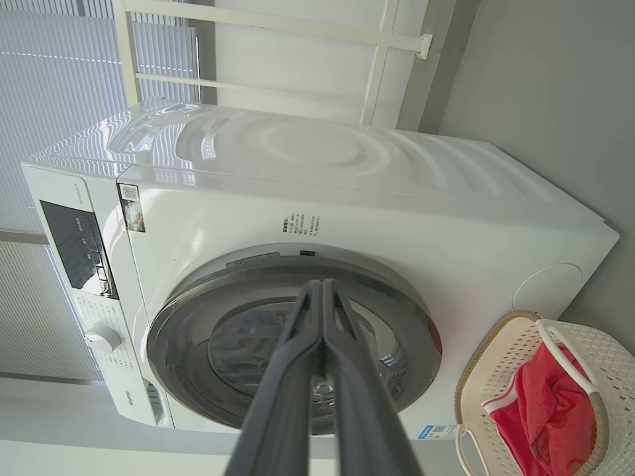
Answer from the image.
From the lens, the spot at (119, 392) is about 65.6 cm away.
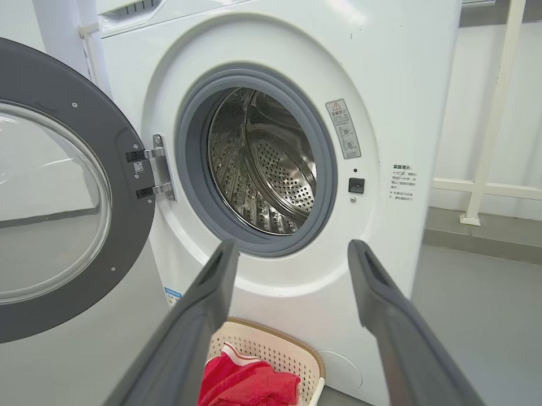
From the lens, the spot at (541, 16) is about 82.0 cm away.
